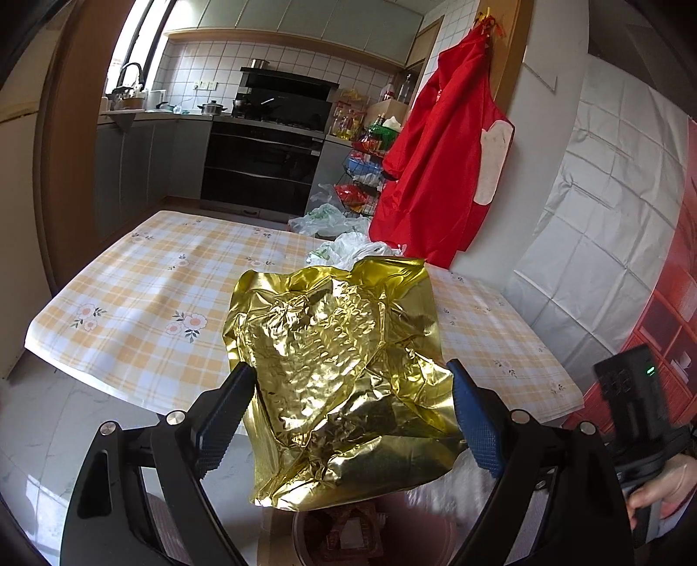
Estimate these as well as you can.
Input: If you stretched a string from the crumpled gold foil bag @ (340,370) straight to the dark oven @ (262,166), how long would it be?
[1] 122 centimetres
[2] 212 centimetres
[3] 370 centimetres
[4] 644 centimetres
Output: [2] 212 centimetres
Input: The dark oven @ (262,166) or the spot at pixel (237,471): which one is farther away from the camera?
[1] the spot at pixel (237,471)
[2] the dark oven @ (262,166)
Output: [2] the dark oven @ (262,166)
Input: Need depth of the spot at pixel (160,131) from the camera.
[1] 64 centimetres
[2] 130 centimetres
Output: [2] 130 centimetres
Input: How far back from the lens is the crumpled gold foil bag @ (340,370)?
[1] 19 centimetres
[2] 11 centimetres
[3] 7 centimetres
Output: [2] 11 centimetres
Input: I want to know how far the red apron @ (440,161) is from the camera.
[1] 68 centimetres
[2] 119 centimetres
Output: [1] 68 centimetres
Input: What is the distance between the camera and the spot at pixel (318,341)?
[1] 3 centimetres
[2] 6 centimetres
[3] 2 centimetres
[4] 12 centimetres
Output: [4] 12 centimetres
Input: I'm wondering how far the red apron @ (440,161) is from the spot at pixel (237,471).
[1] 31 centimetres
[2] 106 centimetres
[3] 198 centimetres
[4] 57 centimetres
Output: [2] 106 centimetres
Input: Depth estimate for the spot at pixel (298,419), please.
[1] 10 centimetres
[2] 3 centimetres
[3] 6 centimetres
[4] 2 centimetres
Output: [1] 10 centimetres
